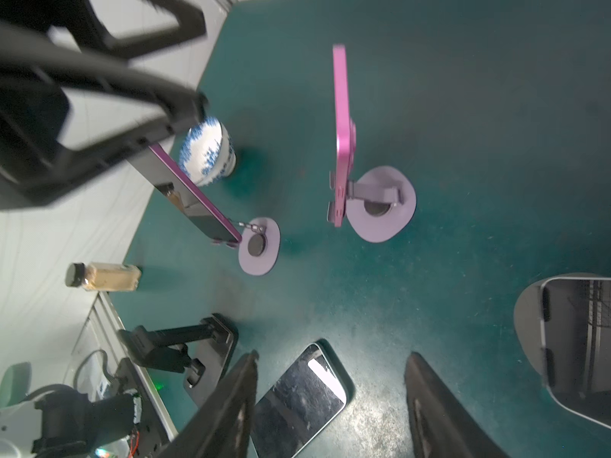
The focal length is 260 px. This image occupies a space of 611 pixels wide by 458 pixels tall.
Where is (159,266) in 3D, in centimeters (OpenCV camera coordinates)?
(-29.6, 7.2, 55.6)

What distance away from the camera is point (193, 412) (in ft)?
1.35

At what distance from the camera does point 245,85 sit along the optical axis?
52.6cm

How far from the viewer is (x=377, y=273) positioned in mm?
289

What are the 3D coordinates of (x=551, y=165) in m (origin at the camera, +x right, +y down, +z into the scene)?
(0.226, -0.054, 0.216)

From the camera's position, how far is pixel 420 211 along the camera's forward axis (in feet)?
0.91

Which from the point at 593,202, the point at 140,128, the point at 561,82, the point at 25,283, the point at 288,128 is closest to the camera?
the point at 140,128

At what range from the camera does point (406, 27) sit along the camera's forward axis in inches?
13.32

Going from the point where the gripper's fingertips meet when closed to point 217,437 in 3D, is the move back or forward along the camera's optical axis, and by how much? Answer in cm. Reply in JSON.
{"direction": "back", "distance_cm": 2.3}

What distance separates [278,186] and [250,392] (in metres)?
0.33

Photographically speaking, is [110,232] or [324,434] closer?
[324,434]

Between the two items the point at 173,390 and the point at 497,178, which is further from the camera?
the point at 173,390

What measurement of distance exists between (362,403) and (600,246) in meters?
0.25

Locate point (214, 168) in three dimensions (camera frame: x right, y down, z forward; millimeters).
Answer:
(-146, -92, 428)

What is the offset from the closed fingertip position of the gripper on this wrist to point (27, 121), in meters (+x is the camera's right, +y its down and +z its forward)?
(-0.107, -0.084, 0.003)

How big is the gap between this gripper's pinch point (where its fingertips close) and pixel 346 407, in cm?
22.9

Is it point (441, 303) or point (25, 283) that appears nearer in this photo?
point (441, 303)

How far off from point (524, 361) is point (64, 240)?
789 mm

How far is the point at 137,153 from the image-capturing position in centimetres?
11.4

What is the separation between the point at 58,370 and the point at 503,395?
0.91 meters

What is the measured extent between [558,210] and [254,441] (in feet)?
1.34

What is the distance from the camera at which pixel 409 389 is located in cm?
9.6

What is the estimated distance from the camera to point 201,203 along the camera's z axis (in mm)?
297

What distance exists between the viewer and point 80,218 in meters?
0.59

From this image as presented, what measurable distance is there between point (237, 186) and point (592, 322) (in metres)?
0.45

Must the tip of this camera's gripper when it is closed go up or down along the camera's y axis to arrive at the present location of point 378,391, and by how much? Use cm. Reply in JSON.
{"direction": "down", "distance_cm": 10.7}

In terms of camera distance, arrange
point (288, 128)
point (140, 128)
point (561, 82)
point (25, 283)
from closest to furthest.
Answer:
point (140, 128), point (561, 82), point (288, 128), point (25, 283)
